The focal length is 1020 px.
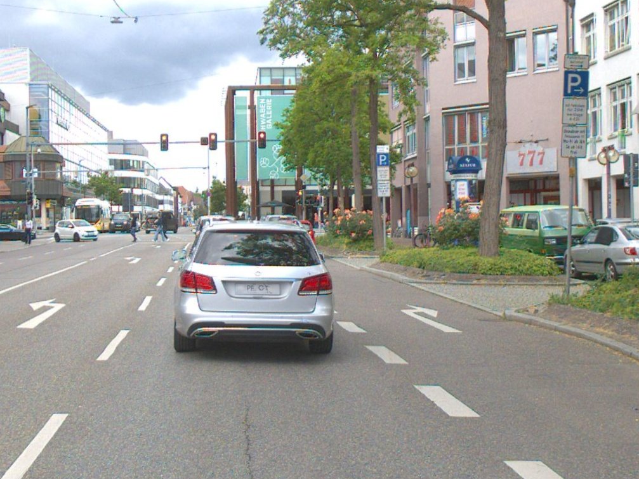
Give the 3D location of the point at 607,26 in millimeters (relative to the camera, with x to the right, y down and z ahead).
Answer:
(12783, -9047, 46472)

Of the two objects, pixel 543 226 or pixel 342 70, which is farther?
pixel 342 70

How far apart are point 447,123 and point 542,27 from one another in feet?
25.2

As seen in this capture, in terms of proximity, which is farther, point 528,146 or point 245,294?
point 528,146

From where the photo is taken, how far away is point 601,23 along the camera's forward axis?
47059 millimetres

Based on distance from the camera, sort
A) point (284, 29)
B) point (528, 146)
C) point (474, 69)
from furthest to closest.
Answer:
point (474, 69) > point (528, 146) > point (284, 29)

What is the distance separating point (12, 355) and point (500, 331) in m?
6.72

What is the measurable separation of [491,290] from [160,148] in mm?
43468

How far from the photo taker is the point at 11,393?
351 inches

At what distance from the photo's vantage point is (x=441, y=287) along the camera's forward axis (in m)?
23.8

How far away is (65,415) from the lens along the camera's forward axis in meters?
7.98

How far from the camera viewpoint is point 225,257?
10752 mm

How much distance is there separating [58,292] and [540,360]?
39.6ft

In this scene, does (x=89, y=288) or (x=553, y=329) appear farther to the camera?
(x=89, y=288)

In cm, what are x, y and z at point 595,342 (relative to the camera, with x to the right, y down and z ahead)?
(339, 121, 1297)

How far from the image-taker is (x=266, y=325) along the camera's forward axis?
1068 centimetres

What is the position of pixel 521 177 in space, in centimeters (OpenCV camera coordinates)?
(1140, -333, 5904)

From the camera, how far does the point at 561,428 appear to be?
7784 mm

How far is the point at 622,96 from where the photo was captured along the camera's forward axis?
150 feet

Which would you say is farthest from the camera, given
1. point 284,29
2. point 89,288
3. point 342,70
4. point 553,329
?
point 284,29

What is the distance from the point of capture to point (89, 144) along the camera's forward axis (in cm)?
6333

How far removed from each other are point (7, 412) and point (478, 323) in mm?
9048

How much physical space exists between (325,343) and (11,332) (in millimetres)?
4572
